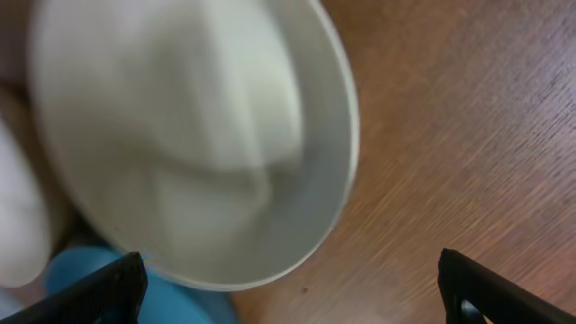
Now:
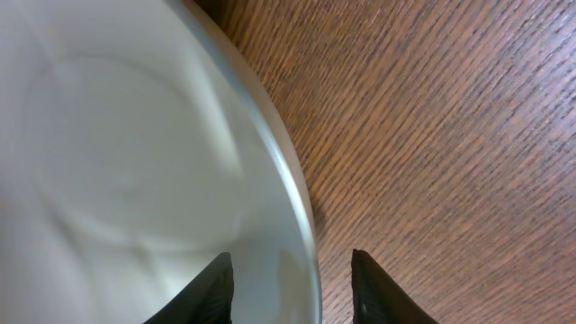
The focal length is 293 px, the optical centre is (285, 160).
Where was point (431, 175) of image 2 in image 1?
[422, 100]
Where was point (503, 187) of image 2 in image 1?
[467, 107]
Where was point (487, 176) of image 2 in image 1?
[457, 100]
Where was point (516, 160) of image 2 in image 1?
[473, 88]
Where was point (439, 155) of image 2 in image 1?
[427, 87]
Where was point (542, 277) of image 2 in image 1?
[495, 170]
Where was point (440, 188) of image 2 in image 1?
[428, 109]
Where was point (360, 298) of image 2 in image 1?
on the gripper
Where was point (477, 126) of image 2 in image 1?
[449, 67]
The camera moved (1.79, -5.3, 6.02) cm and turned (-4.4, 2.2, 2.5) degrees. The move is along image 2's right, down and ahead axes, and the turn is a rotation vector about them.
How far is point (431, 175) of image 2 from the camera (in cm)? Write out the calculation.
Same point in image 1: (422, 100)
Lens distortion: small
With the camera's turn undone = (422, 100) rotated by (4.4, -2.2, -2.5) degrees = (408, 72)
Parallax in y = 72 - 175 = -103 px
Pixels from centre = 72 - 160 = -88 px
Depth = (focal length * move down - pixels from centre * move ahead) / parallax = (293 * (-5.3) - (-88) * 6.02) / (-103) = (-1552.9 - (-529.76)) / (-103) = -1023.14 / (-103) = 9.9 cm
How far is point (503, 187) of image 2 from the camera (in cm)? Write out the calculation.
Same point in image 1: (467, 107)
Lens distortion: small
With the camera's turn undone = (467, 107) rotated by (4.4, -2.2, -2.5) degrees = (452, 77)
Parallax in y = 77 - 187 = -110 px
Pixels from centre = 77 - 160 = -83 px
Depth = (focal length * move down - pixels from centre * move ahead) / parallax = (293 * (-5.3) - (-83) * 6.02) / (-110) = (-1552.9 - (-499.66)) / (-110) = -1053.24 / (-110) = 9.6 cm
